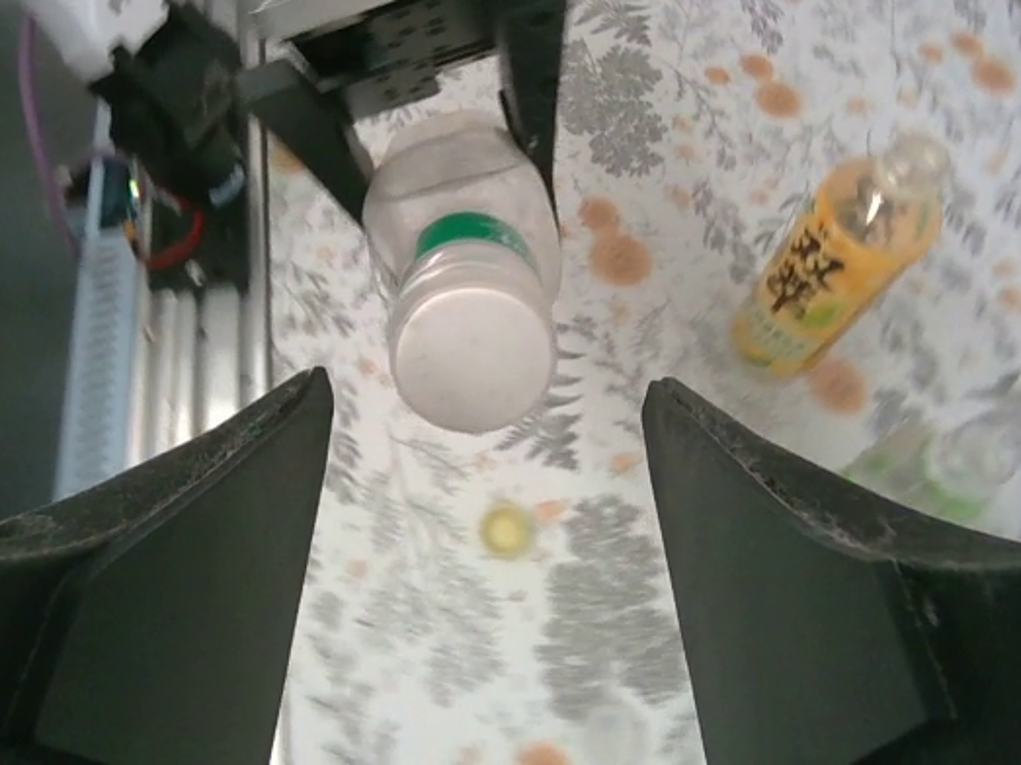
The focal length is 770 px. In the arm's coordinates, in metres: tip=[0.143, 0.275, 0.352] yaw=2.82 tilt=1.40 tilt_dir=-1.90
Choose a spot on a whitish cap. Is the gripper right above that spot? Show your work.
Whitish cap: at (473, 362)
Spot straight below the gripper: (473, 626)
Offset right in the image: about -0.003 m
Offset up in the image: about 0.017 m
Image right, in the arm's axes = (cos(yaw), sin(yaw)) = (cos(2.82), sin(2.82)) = (-0.949, 0.316)
Image up, in the arm's axes = (-sin(yaw), cos(yaw)) = (-0.316, -0.949)
Move = offset right * image right + offset up * image up = -0.003 * (-0.949, 0.316) + 0.017 * (-0.316, -0.949) = (-0.003, -0.017) m
Goal = tip + move = (0.143, 0.275) + (-0.003, -0.017) = (0.140, 0.258) m
Distance to move = sqrt((-0.003)^2 + (-0.017)^2) = 0.017 m
Lined up (within 0.02 m)? 0.017 < 0.02, so yes
